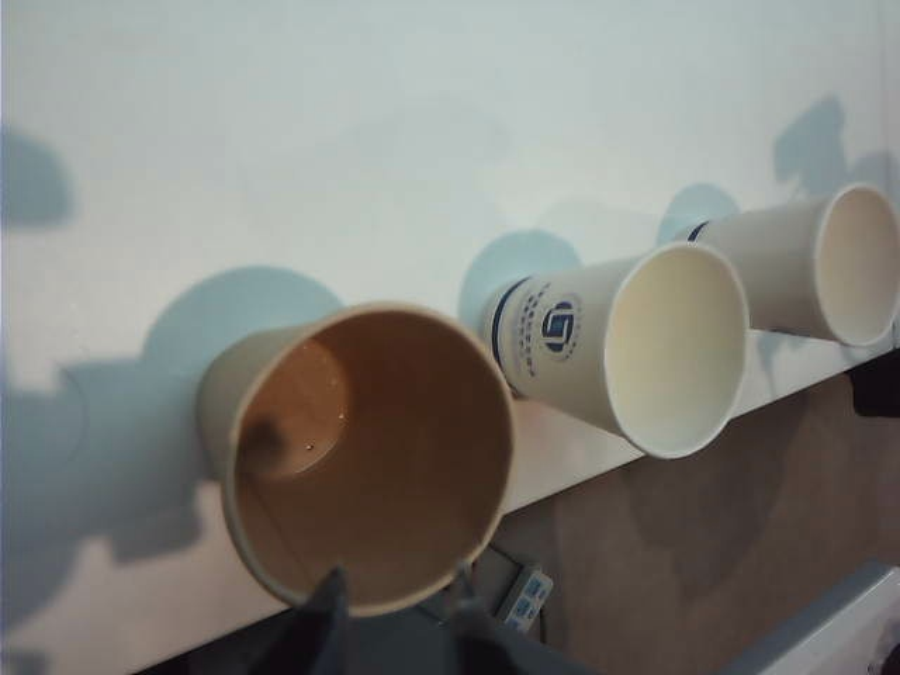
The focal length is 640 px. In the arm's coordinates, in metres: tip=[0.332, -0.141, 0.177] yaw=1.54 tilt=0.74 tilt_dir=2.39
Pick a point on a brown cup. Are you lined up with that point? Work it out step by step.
Brown cup: pixel (357, 425)
Spot straight below the gripper: (214, 454)
Gap right in the image ≈ 0.051 m
Gap up in the image ≈ 0.009 m
Image right, in the arm's axes = (cos(yaw), sin(yaw)) = (cos(1.54), sin(1.54)) = (0.031, 1.000)
Image up, in the arm's axes = (-sin(yaw), cos(yaw)) = (-1.000, 0.031)
Move = gap right × image right + gap up × image up = 0.051 × (0.031, 1.000) + 0.009 × (-1.000, 0.031) = (-0.007, 0.051) m
Target = tip + move = (0.332, -0.141) + (-0.007, 0.051) = (0.325, -0.090) m
Length of the move = √((-0.007)² + 0.051²) = 0.051 m
Lined up (within 0.02 m)? 0.051 ≥ 0.02, so no
